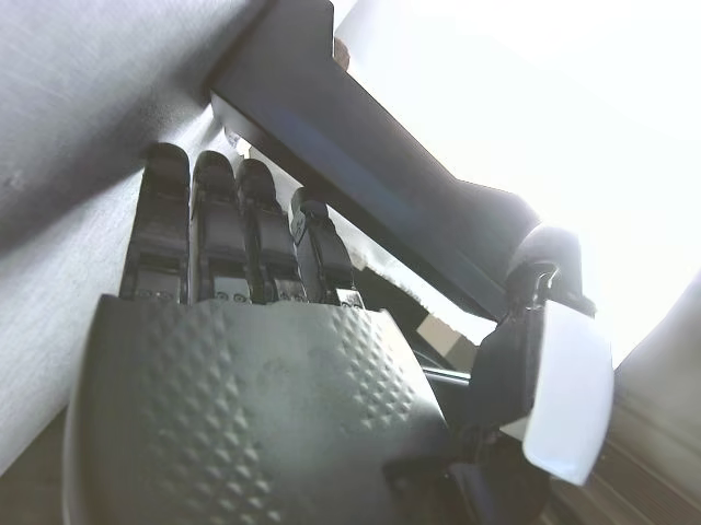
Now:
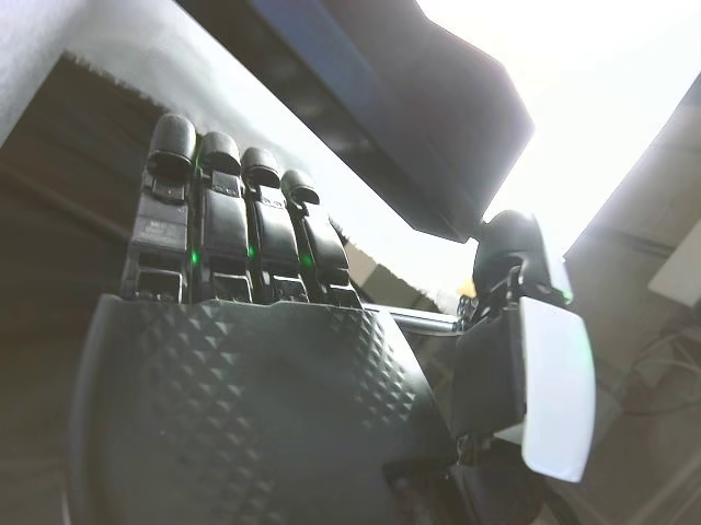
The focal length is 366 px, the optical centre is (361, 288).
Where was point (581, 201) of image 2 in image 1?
[669, 261]
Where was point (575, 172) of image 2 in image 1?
[657, 232]
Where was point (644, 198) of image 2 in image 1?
out of view
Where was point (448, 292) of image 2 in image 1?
hidden
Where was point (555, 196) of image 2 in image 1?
[638, 257]
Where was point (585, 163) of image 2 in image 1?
[668, 223]
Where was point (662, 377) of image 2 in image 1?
out of view
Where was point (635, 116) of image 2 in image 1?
out of view
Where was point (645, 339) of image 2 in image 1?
out of view
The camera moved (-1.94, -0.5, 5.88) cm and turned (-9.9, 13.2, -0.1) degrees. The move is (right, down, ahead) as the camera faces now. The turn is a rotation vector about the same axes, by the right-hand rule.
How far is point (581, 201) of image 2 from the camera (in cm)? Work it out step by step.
In image 1: (669, 261)
Lens distortion: too large to triangulate
Depth ~ 74.9 cm
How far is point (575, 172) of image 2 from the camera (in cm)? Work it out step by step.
In image 1: (657, 232)
Lens distortion: too large to triangulate
Depth ~ 70.2 cm
